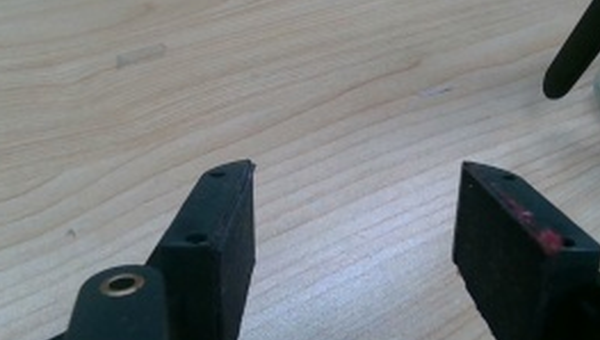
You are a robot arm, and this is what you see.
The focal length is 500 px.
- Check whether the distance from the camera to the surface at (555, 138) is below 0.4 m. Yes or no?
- yes
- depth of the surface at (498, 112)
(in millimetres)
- I'd estimate 204 mm.
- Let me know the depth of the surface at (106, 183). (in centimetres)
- 16.3 cm.
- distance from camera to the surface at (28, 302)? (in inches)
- The surface at (28, 302) sits about 5.2 in away.
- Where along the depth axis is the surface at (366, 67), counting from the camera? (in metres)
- Looks like 0.219 m.
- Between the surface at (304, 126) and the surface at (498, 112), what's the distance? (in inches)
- About 3.2 in, straight-line.
